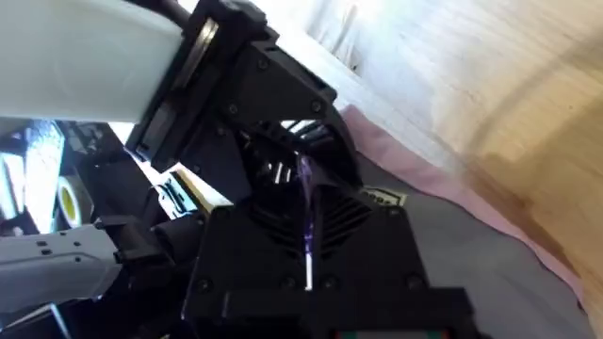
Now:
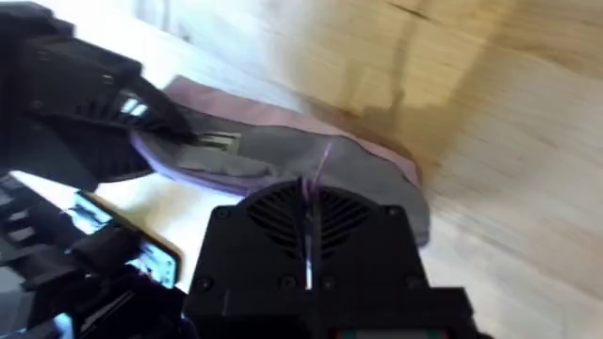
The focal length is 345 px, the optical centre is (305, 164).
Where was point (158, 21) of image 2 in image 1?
[329, 42]
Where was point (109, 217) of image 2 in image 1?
[195, 207]
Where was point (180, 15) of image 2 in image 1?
[357, 43]
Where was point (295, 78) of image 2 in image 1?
[467, 143]
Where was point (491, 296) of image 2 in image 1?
out of view
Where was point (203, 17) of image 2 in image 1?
[383, 52]
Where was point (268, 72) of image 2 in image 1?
[437, 127]
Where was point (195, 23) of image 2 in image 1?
[371, 55]
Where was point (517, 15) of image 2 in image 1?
out of view
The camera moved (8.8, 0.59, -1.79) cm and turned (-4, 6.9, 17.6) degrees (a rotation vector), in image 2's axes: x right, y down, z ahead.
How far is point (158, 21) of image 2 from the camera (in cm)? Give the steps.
In image 1: (329, 42)
Lens distortion: small
Without the rotation = (329, 42) rotated by (4, -6.9, -17.6) degrees = (245, 19)
Disparity in x = 245 - 158 = 87 px
Pixels from centre = 245 - 305 = -60 px
Depth = (focal length * move right - pixels from centre * move ahead) / disparity = (345 * 8.8 - (-60) * (-1.79)) / 87 = (3036 - 107.4) / 87 = 2928.6 / 87 = 33.7 cm
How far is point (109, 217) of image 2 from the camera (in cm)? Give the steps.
In image 1: (195, 207)
Lens distortion: small
Without the rotation = (195, 207) rotated by (4, -6.9, -17.6) degrees = (165, 223)
Disparity in x = 165 - 109 = 56 px
Pixels from centre = 165 - 305 = -140 px
Depth = (focal length * move right - pixels from centre * move ahead) / disparity = (345 * 8.8 - (-140) * (-1.79)) / 56 = (3036 - 250.6) / 56 = 2785.4 / 56 = 49.7 cm
